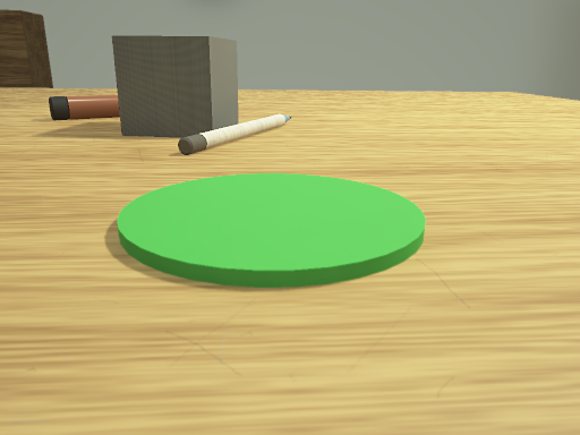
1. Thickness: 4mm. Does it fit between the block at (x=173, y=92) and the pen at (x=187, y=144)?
Yes.
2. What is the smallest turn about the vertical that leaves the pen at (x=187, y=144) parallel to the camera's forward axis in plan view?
Around 22 degrees.
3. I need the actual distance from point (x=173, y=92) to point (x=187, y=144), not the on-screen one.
Around 61mm.
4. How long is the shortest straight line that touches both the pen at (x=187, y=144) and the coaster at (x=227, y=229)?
Around 60mm.
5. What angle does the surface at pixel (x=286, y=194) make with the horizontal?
Around 0 degrees.
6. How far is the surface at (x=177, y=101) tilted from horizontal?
Around 90 degrees.
